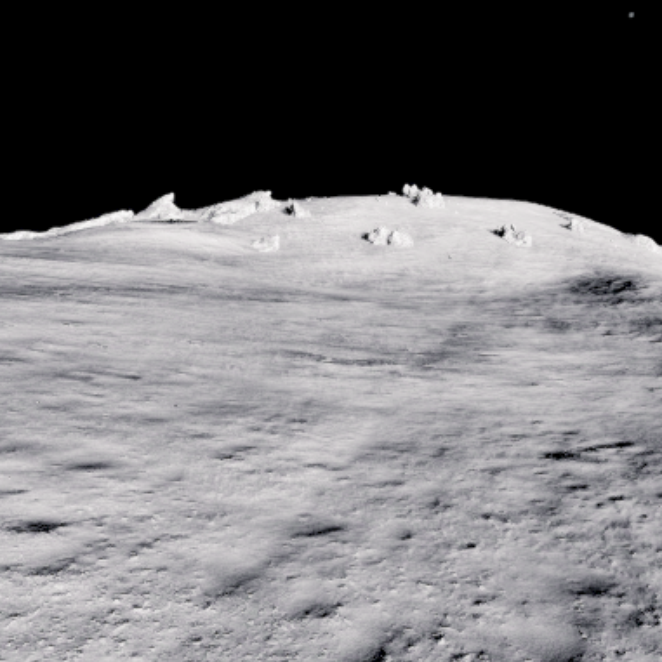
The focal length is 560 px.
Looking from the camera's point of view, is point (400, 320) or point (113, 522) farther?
point (400, 320)

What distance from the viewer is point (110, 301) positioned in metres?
26.7

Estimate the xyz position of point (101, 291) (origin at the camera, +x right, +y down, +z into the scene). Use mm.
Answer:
(-11532, -2208, 29832)

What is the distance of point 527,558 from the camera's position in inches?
341

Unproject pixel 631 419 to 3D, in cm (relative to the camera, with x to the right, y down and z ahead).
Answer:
(910, 265, 1628)

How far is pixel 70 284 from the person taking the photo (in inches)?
1225

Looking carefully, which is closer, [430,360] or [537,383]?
[537,383]

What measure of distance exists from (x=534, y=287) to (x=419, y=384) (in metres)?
55.1

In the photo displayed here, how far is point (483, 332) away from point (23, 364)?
77.4 feet

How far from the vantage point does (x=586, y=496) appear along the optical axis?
11.0m

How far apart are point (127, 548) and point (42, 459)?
3.23 metres

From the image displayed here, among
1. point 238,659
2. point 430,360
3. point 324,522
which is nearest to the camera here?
point 238,659

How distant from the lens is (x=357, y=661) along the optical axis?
651 cm

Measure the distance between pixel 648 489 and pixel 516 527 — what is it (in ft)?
12.8

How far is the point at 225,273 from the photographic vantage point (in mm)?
52818

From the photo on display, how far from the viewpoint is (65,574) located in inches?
303

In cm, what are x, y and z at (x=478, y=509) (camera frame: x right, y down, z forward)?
(271, 317, 1019)

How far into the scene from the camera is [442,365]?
2231cm

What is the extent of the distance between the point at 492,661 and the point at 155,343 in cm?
1561

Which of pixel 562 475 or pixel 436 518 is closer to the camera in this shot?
pixel 436 518

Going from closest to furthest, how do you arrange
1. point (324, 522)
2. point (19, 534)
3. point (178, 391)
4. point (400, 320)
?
point (19, 534) < point (324, 522) < point (178, 391) < point (400, 320)

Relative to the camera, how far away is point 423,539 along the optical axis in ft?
29.9

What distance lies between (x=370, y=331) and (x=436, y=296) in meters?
30.4
